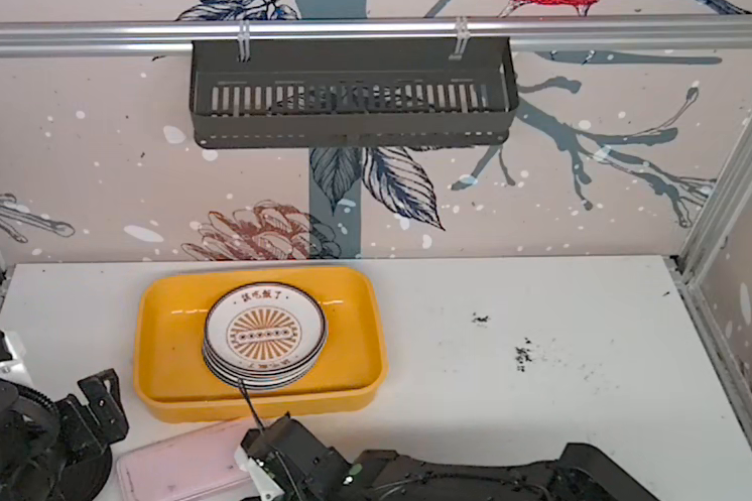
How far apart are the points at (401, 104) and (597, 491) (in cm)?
69.1
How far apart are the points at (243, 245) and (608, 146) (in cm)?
59.4
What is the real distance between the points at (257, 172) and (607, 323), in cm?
59.6
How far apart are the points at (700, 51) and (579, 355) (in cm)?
44.7
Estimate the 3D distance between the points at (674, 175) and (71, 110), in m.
0.92
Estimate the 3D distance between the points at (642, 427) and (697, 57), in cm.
51.0
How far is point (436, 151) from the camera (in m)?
1.11
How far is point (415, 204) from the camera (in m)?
1.19
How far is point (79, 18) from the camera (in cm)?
93.8
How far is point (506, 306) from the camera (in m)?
1.17
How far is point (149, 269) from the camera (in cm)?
123.8
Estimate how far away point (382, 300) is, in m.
1.18
